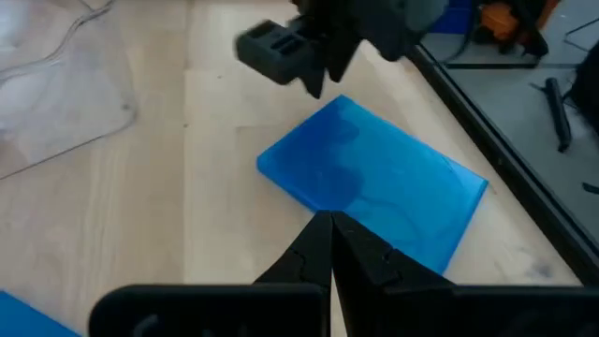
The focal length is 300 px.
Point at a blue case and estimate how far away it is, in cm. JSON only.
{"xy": [354, 168], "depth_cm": 28.2}
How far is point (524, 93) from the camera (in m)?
1.86
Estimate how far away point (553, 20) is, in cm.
256.3
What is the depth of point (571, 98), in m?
1.85
